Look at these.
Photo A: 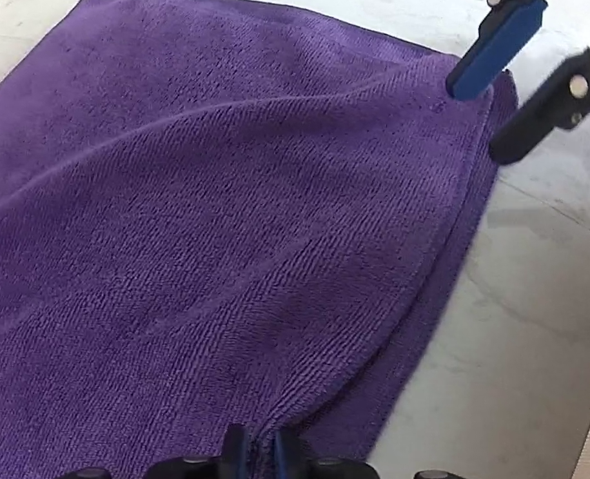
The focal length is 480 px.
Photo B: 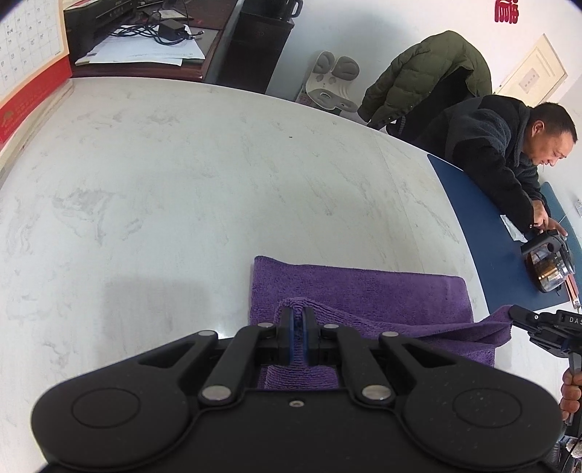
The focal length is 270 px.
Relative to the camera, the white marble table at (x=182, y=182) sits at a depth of 26.9 centimeters.
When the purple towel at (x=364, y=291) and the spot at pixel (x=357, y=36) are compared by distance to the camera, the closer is the purple towel at (x=364, y=291).
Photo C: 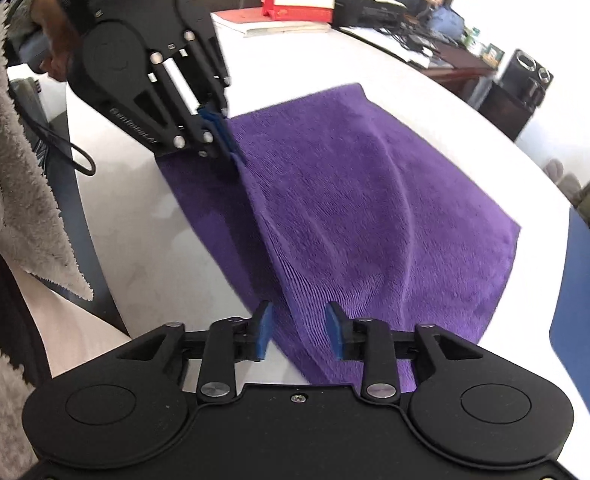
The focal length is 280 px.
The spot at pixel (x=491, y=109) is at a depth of 120.1 centimeters.
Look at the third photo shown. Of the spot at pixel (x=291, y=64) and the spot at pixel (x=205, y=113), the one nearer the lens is the spot at pixel (x=205, y=113).
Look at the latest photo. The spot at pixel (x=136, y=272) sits 18.9 centimeters from the camera.
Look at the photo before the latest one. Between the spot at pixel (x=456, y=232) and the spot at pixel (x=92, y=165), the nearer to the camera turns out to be the spot at pixel (x=92, y=165).
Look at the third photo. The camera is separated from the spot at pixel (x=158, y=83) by 12.3 centimeters.
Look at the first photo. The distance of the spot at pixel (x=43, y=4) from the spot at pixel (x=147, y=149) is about 23.8 centimeters.
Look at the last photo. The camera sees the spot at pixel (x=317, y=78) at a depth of 39.9 centimeters.
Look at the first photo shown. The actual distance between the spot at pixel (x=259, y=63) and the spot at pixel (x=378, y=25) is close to 8.1 centimeters.
